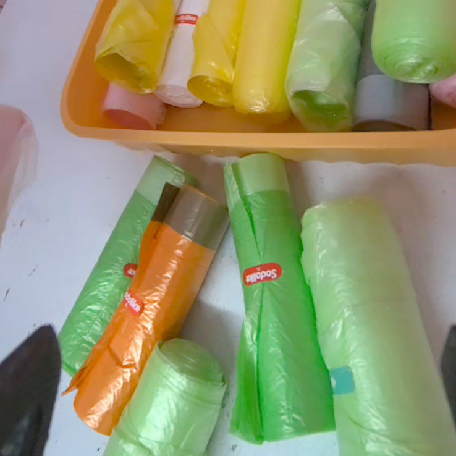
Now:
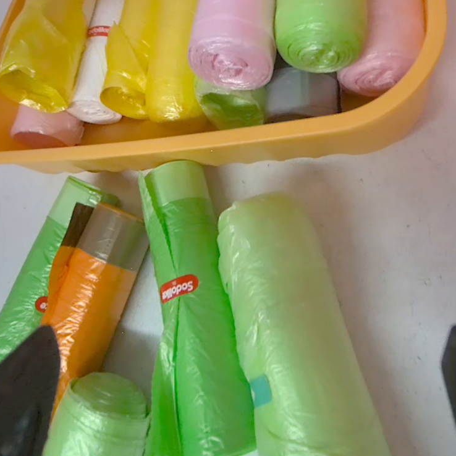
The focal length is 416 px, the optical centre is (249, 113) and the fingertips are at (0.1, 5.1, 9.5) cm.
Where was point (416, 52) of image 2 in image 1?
out of view
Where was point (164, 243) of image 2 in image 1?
[248, 231]
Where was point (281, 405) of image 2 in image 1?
[364, 397]
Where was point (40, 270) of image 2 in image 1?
[129, 239]
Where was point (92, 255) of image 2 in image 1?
[179, 232]
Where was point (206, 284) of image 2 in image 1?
[289, 274]
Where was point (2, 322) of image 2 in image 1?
[93, 281]
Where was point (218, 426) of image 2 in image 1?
[299, 405]
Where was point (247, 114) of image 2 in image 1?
[331, 112]
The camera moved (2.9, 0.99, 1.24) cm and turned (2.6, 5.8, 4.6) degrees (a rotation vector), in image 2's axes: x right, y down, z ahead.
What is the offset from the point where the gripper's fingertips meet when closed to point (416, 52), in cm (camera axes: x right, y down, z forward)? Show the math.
Same point in image 1: out of view, so can't triangulate
Depth ≈ 22.4 cm
Right of the camera ≈ 9.0 cm
Down from the camera ≈ -3.0 cm
From the fingertips = (right, down, depth) - fingertips = (9.0, -3.0, 22.4) - (0.1, 5.1, 9.5) = (8.9, -8.1, 12.9) cm
Between the fingers? no
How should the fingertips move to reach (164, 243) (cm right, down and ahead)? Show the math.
Same point in image 1: (248, 231)
Lens distortion: small
Without the rotation = (248, 231) rotated by (-2.6, -5.8, -4.6) degrees = (216, 254)
Disparity in x = 216 - 164 = 52 px
Pixels from centre = 216 - 249 = -33 px
Depth = (focal length · move right - pixels from centre · move ahead) / disparity = (416 · 2.9 - (-33) · 1.24) / 52 = (1206.4 - (-40.92)) / 52 = 1247.32 / 52 = 24.0 cm
Right of the camera ≈ -4.9 cm
Down from the camera ≈ 7.0 cm
From the fingertips = (right, down, depth) - fingertips = (-4.9, 7.0, 24.0) - (0.1, 5.1, 9.5) = (-5.0, 1.9, 14.5) cm
Between the fingers? no
